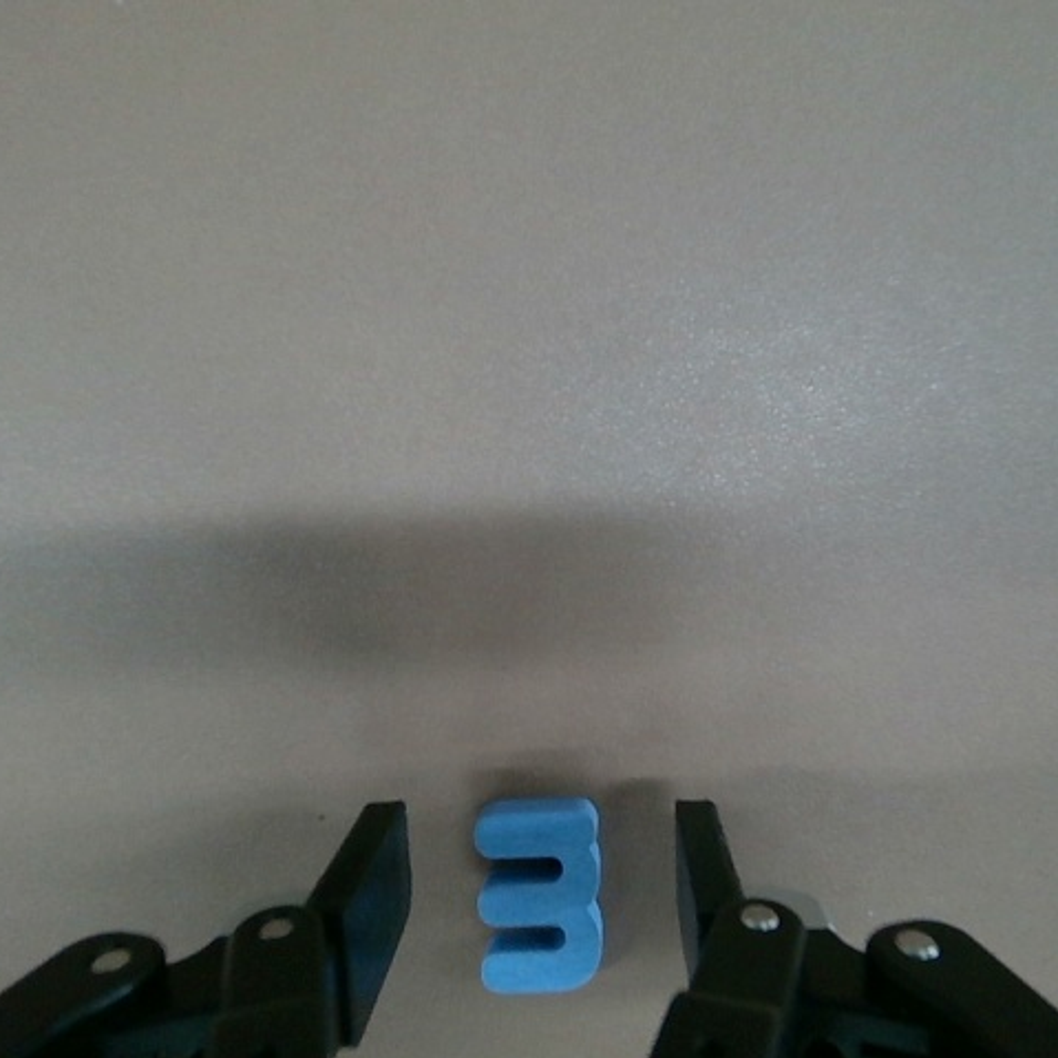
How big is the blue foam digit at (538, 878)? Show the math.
Real size ≈ 3.8 cm
Endpoints: (536, 801), (543, 993)
Size in the image = √((543 − 536)² + (993 − 801)²) = 192 px
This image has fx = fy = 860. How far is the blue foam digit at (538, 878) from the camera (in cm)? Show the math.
Depth = focal length × real size / size in the image = 860 × 3.8 / 192 = 17.0 cm
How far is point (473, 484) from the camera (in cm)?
16.8
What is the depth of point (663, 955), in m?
0.171
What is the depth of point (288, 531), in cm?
16.8
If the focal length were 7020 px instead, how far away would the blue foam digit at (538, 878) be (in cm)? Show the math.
Depth = focal length × real size / size in the image = 7020 × 3.8 / 192 = 138.9 cm
